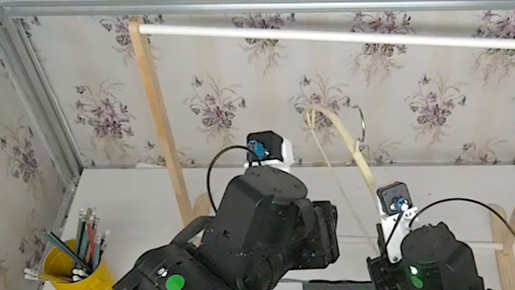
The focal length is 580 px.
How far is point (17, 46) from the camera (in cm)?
101.0
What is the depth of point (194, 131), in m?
1.198
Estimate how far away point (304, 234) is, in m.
0.595
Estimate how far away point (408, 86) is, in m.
1.141
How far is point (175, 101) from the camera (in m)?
1.160
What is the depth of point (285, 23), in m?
1.039
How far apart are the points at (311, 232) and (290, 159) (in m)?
0.083
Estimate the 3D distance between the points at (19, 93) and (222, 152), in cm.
73.0
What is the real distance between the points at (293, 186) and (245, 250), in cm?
7.2
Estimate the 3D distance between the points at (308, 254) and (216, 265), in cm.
13.4
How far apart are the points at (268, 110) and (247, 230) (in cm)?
75.5
